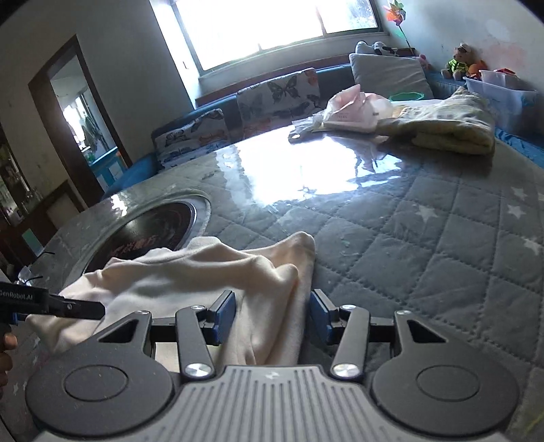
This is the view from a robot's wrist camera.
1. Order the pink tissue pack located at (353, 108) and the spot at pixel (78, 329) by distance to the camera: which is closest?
spot at pixel (78, 329)
